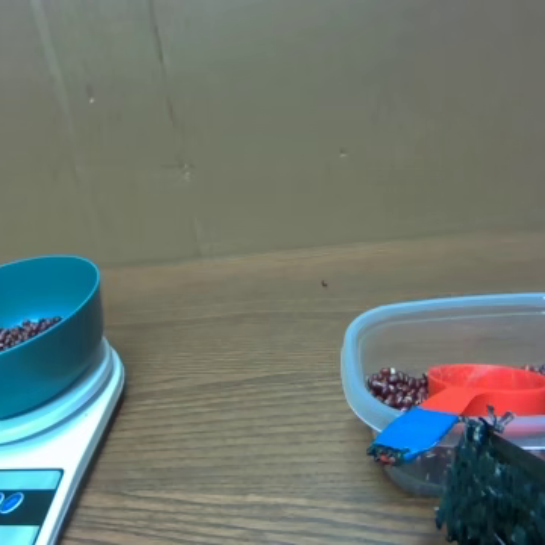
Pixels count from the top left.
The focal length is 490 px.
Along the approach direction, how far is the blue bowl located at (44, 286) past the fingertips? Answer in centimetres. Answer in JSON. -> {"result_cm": 33.6}
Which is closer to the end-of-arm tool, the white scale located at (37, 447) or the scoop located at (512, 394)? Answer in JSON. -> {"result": "scoop"}
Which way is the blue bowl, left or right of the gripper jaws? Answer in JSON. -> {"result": "left"}
